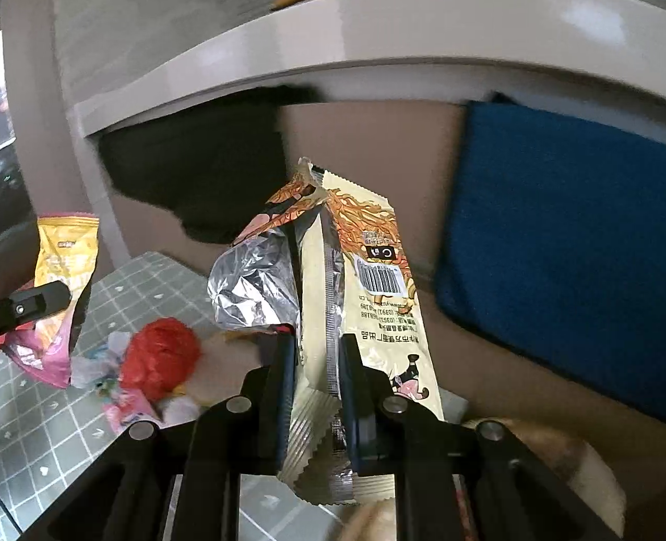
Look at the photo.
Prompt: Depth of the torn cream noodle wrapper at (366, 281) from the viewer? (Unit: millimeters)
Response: Measured from the camera, the torn cream noodle wrapper at (366, 281) is 143 millimeters away.

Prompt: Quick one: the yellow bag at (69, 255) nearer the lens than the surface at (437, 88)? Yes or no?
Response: Yes.

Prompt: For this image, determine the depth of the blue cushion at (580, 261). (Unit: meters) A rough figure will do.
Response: In this image, the depth of the blue cushion at (580, 261) is roughly 0.17 meters.

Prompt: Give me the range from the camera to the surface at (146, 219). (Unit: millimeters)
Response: Looking through the camera, the surface at (146, 219) is about 617 millimeters away.

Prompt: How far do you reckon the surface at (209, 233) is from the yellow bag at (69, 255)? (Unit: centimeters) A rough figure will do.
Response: Measured in 3D, the distance from the surface at (209, 233) to the yellow bag at (69, 255) is 29 centimeters.

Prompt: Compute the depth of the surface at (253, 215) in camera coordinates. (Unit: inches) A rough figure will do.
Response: The surface at (253, 215) is at a depth of 13 inches.

